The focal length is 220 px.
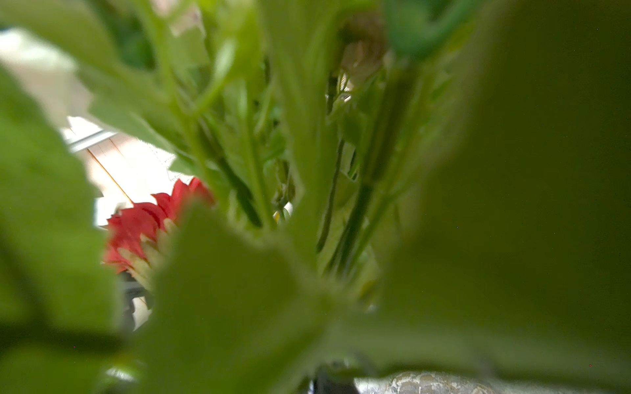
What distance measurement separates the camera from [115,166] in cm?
58.6

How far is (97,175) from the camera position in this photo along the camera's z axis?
0.566 m

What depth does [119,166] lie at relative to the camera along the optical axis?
591 mm
